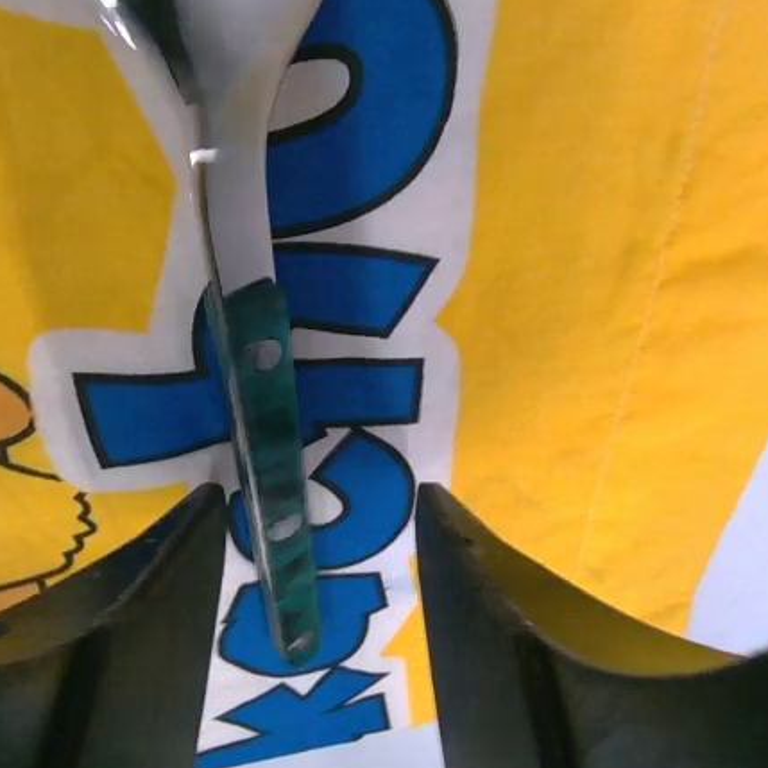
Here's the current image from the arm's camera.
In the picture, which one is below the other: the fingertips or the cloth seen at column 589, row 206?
the fingertips
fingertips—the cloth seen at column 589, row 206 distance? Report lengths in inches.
3.1 inches
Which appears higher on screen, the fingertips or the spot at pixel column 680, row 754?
the fingertips
